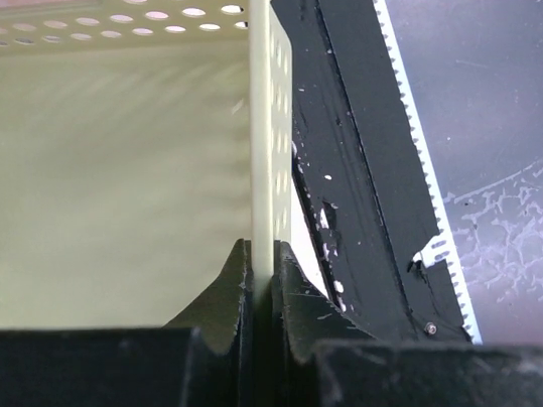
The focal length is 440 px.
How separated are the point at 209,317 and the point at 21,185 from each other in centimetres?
17.9

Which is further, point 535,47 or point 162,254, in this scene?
point 535,47

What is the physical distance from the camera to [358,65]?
384 mm

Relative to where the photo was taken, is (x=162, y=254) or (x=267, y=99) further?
(x=162, y=254)

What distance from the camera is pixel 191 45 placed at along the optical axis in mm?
191

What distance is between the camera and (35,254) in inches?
8.63

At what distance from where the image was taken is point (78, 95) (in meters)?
0.20

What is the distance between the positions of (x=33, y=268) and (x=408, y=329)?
1.027ft

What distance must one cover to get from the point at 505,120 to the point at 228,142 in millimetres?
349

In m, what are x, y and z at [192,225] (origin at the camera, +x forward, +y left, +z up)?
(0.204, 0.037, -0.010)

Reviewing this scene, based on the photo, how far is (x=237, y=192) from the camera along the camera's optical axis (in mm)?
198

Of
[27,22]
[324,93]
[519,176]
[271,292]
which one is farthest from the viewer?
[519,176]

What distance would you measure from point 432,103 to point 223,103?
278mm

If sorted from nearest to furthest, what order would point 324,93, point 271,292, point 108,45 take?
point 271,292
point 108,45
point 324,93

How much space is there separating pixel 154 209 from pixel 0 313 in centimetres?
10.5

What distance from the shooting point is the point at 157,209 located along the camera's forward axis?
0.21m

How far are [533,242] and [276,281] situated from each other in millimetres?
425

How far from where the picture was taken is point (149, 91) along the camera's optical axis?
19.9 cm

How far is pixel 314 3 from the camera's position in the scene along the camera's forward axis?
14.74 inches

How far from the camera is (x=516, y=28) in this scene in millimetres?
438

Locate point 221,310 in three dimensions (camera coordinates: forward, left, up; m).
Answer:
(0.087, 0.010, -0.021)

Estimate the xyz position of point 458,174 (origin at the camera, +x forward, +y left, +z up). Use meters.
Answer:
(0.414, -0.178, 0.027)

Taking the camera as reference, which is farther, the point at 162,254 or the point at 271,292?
the point at 162,254
